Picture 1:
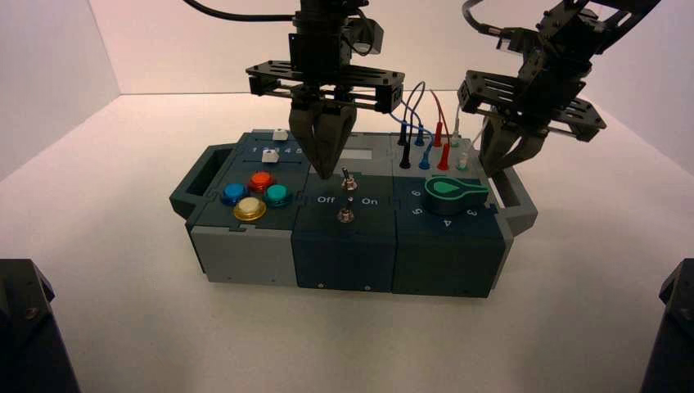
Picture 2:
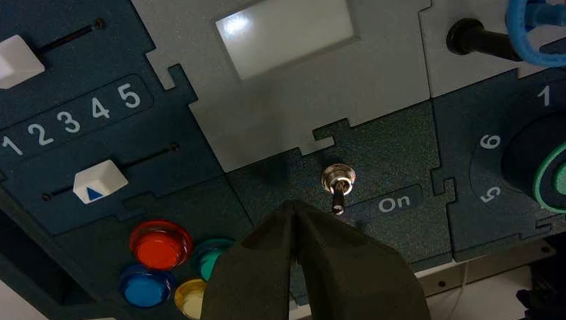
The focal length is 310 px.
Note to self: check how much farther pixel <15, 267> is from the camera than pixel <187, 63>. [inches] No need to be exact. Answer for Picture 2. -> 2
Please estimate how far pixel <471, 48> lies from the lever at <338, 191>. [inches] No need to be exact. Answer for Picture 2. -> 3
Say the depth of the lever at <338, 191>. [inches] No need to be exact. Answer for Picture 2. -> 6
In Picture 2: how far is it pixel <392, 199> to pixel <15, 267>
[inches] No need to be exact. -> 8
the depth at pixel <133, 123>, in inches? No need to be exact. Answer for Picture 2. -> 5
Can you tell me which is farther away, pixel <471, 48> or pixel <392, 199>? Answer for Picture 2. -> pixel <392, 199>
